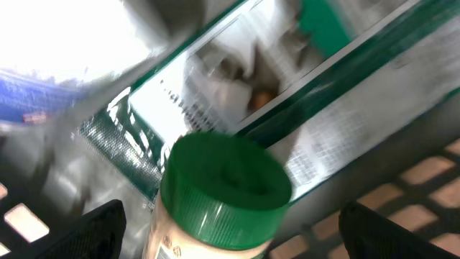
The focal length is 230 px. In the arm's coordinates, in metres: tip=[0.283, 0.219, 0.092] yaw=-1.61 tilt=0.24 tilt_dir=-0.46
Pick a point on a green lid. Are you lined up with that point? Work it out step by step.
Green lid: pixel (219, 219)
Going straight down, the gripper lands at: (229, 212)
Offset right in the picture: about -0.004 m
Offset up in the picture: about -0.001 m
Picture right, in the arm's axes = (cos(yaw), sin(yaw)) = (cos(-1.61), sin(-1.61)) = (-0.039, -0.999)
Picture up, in the arm's axes = (-sin(yaw), cos(yaw)) = (0.999, -0.039)
Move = offset right * picture right + offset up * picture up = -0.004 * (-0.039, -0.999) + (-0.001) * (0.999, -0.039) = (-0.001, 0.004) m
New position = tip + move = (0.283, 0.219) + (-0.001, 0.004) = (0.282, 0.223) m
Length of the move = sqrt((-0.001)^2 + 0.004^2) = 0.004 m
Lined up (within 0.02 m)? 0.004 < 0.02, so yes
